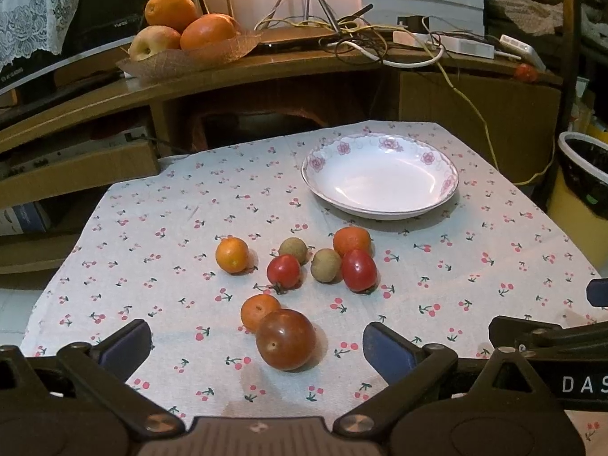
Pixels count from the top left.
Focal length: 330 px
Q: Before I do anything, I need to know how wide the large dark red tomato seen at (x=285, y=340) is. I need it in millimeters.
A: around 39 mm
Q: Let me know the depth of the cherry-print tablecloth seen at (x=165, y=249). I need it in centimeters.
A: around 34.8 cm
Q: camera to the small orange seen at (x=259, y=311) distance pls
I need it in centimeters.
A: around 24.0 cm
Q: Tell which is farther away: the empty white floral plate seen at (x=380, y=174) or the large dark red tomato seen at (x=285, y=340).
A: the empty white floral plate
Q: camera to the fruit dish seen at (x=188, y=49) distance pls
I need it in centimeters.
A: around 38.8 cm
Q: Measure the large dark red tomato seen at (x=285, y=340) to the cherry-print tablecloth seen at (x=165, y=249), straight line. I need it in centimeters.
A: around 19.2 cm
